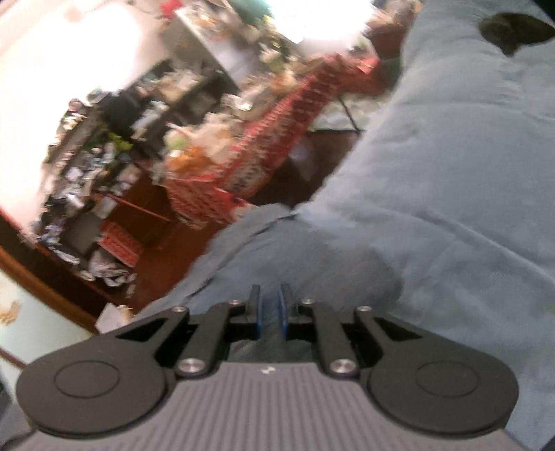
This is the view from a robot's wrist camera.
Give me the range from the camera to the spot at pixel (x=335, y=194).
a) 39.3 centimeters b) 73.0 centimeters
a) 39.3 centimeters
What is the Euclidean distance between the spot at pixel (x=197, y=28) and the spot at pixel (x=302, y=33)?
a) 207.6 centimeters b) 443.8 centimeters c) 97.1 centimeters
c) 97.1 centimeters
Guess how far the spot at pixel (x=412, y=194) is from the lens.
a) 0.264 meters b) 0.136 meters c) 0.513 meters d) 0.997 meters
a) 0.264 meters
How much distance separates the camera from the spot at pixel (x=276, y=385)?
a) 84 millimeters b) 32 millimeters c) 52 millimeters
c) 52 millimeters
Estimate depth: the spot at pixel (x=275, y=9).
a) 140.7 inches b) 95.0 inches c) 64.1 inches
c) 64.1 inches
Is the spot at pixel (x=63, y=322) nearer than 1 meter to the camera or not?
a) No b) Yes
a) No
